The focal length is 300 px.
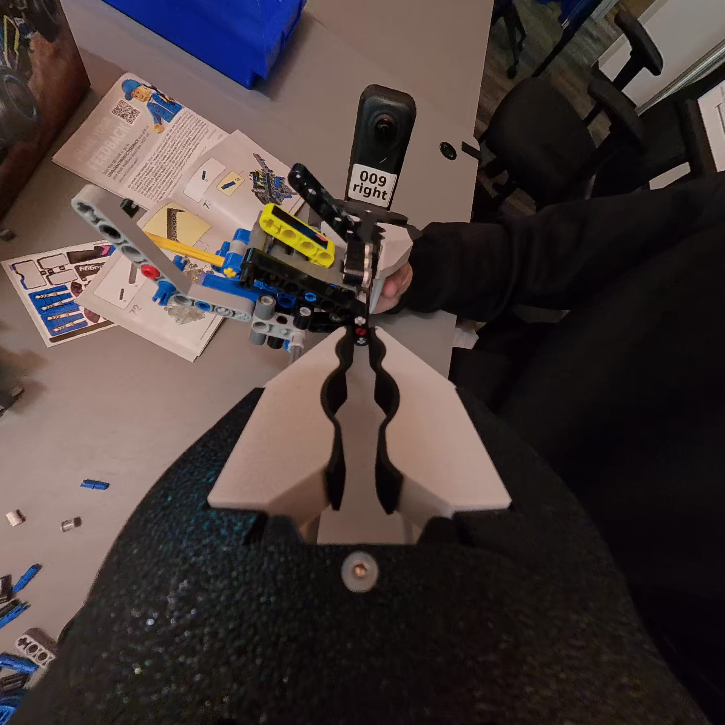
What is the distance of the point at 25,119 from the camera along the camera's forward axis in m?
0.24

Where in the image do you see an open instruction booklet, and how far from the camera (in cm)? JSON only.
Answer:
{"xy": [188, 188], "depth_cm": 30.7}

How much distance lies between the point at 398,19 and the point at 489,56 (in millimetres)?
2350

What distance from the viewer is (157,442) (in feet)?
0.85

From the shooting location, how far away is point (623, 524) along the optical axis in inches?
10.26

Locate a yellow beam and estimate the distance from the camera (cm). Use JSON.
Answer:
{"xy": [298, 235], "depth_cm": 12.3}

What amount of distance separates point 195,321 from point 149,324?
0.04 metres

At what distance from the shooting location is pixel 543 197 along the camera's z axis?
1106 mm

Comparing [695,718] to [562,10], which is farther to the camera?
[562,10]

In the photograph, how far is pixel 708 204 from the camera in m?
0.29

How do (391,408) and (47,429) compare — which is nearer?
(391,408)

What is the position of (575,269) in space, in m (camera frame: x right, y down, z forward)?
(0.256, -0.112, 0.366)

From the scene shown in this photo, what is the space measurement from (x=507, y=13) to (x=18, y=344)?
3.33 metres

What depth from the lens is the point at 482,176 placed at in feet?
5.00

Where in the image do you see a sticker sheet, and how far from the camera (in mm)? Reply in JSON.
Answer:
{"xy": [54, 290], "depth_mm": 254}

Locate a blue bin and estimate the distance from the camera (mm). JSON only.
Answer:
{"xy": [219, 35], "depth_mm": 330}

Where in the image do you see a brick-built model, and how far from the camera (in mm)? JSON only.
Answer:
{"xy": [274, 274], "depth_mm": 121}

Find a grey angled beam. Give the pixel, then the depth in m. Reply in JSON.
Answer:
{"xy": [129, 243], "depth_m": 0.104}

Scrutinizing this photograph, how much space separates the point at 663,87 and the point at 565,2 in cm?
163.7

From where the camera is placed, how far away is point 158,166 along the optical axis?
12.14 inches

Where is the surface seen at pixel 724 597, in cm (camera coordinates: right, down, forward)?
(24.9, 16.1, 20.9)

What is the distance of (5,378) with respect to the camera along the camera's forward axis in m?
0.23

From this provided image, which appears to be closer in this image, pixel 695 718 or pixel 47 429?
pixel 695 718
